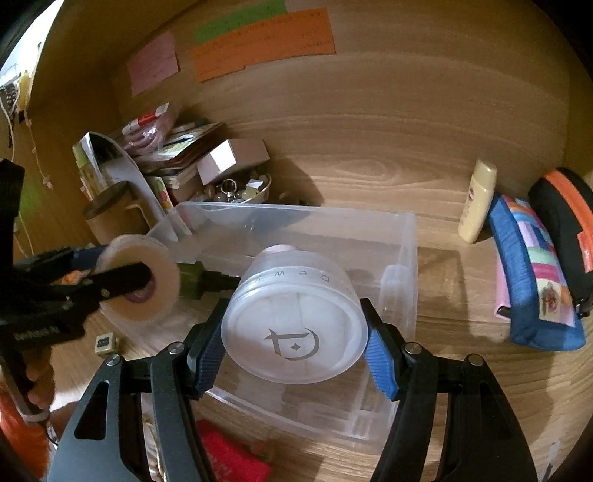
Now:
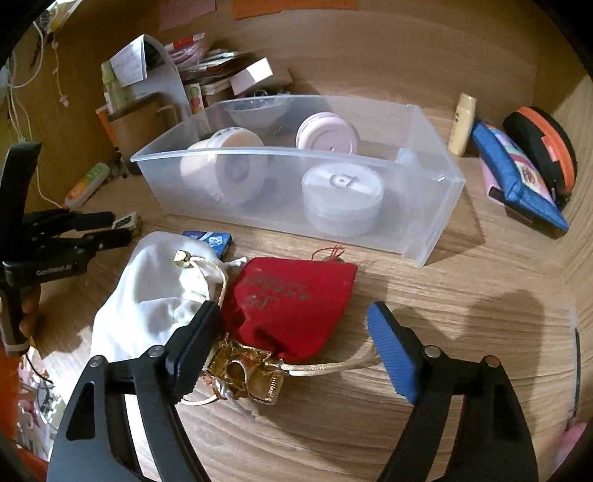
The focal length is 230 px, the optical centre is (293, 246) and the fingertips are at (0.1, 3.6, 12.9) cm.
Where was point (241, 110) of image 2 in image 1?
[209, 210]
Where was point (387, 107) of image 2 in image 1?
[376, 215]
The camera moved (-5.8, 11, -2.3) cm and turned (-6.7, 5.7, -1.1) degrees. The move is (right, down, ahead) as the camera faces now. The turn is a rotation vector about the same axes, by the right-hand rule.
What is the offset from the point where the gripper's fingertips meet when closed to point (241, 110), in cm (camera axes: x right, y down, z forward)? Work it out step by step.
Same point in image 1: (209, 210)
Lens distortion: too large to triangulate
Depth by eye ≈ 25.6 cm
Right of the camera ≈ -6.7 cm
Down from the camera ≈ -17.7 cm
From the fingertips = (right, down, depth) - fingertips = (-6.7, -17.7, 25.6) - (0.1, 3.6, 12.9) = (-6.8, -21.3, 12.7) cm
If I closed now, would that point be between the fingertips? no
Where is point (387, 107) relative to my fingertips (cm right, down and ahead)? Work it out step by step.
Same point in image 1: (376, 215)
Lens distortion: too large to triangulate
Depth by eye ≈ 20.2 cm
Right of the camera ≈ 10.3 cm
Down from the camera ≈ -15.2 cm
From the fingertips = (right, down, depth) - fingertips = (10.3, -15.2, 20.2) - (0.1, 3.6, 12.9) = (10.2, -18.8, 7.3) cm
If I closed now, would that point be between the fingertips? no
